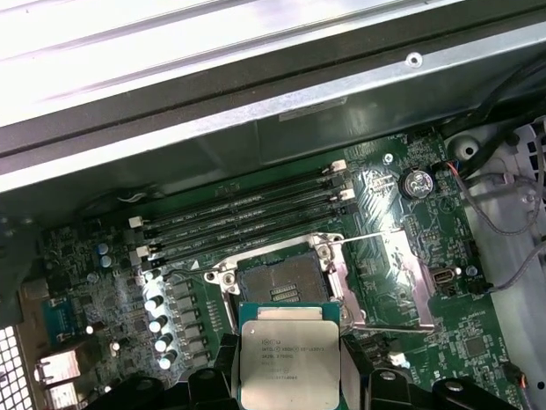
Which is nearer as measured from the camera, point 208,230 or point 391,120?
point 391,120

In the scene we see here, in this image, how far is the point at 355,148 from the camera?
10.00 inches

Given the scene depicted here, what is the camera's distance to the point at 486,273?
263mm

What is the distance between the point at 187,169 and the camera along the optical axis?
20.4 centimetres

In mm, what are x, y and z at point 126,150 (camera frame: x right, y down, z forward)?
(-43, -16, 102)

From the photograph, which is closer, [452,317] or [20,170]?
[20,170]

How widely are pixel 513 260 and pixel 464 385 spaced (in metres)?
0.21

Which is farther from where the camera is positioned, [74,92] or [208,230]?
[74,92]

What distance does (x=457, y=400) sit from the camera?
0.10 m

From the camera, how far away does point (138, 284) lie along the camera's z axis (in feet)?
0.80

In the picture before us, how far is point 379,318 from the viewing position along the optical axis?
0.25 metres

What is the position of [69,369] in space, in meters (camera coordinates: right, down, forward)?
(-0.128, 0.104, 0.213)

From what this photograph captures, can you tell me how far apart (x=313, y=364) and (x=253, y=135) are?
10.4 cm

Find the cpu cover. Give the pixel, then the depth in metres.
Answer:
[338, 274], 0.237 metres

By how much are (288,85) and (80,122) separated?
62 millimetres

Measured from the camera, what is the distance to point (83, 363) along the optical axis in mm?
220

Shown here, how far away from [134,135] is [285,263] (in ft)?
0.54

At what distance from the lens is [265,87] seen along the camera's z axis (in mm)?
104

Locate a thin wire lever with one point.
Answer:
[375, 234]
